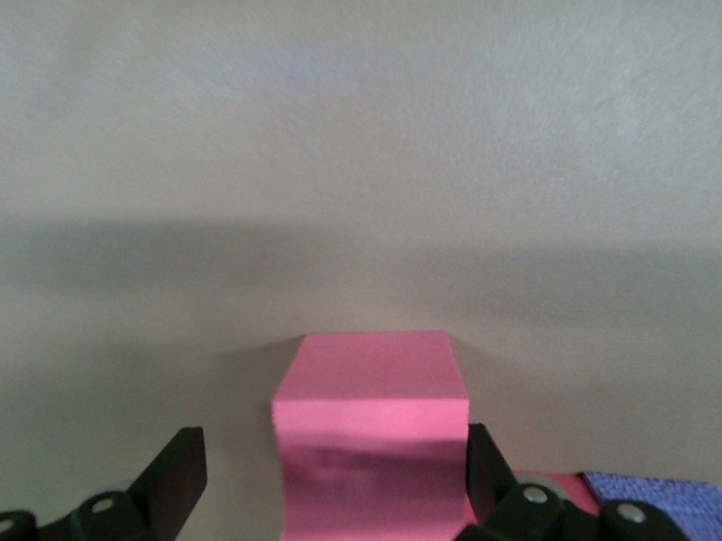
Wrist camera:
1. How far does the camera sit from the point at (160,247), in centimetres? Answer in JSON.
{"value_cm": 18.7}
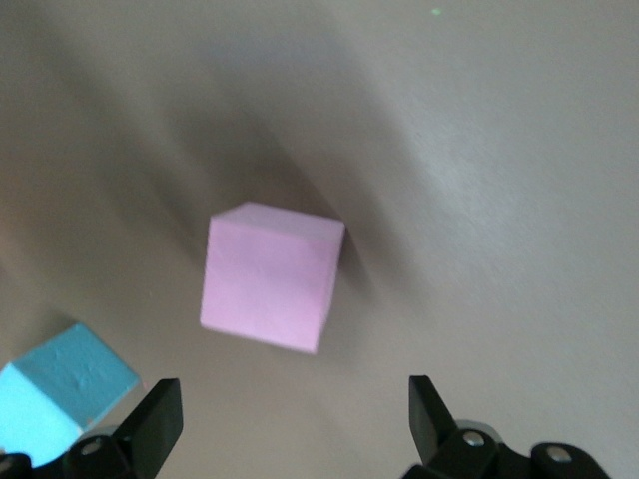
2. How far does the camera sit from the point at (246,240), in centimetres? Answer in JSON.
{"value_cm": 18.5}
